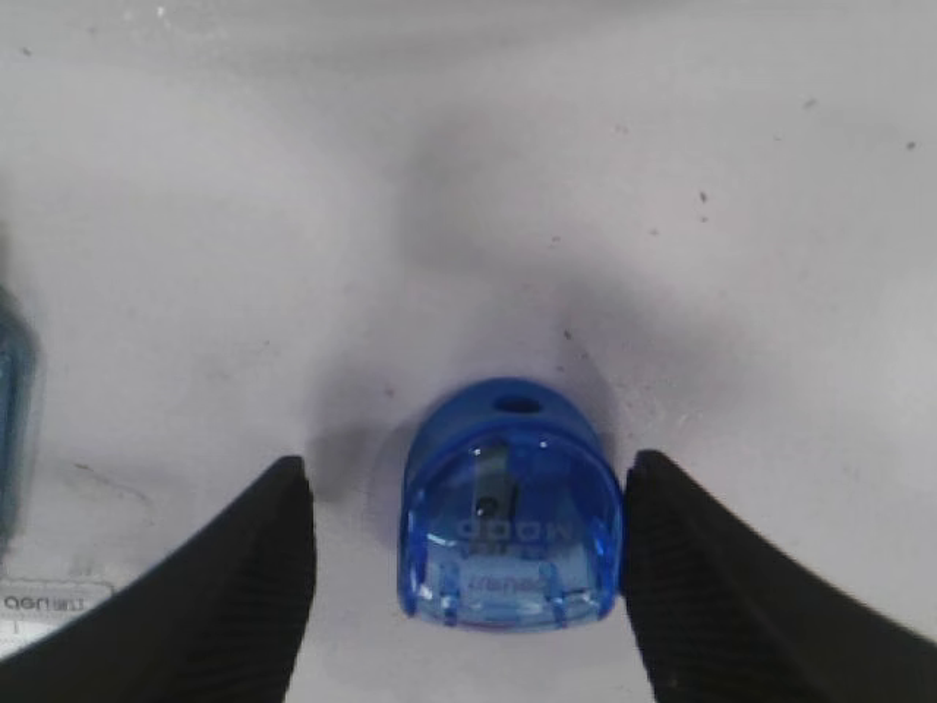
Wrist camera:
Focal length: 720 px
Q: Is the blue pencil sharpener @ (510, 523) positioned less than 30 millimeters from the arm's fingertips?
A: yes
